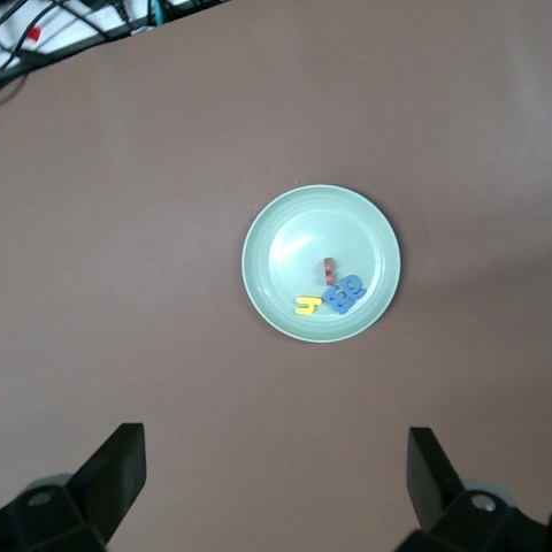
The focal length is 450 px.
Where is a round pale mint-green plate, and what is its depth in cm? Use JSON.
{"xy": [314, 223], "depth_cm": 57.9}
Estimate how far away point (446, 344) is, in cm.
58.3
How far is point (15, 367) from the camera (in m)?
0.65
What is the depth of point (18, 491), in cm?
67.0
